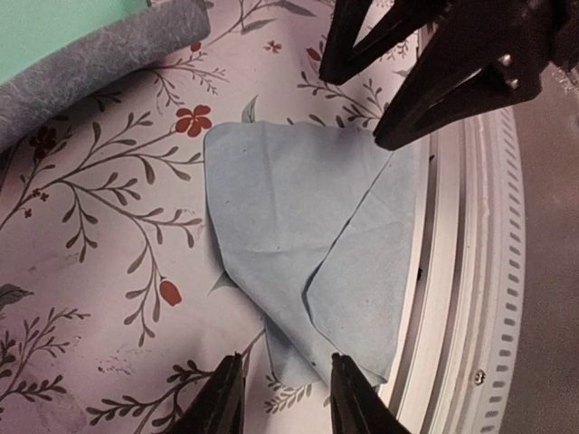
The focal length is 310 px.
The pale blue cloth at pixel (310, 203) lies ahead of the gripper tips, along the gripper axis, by 6.9 centimeters.
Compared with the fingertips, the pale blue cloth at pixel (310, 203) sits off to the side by 1.0 centimeters to the right.
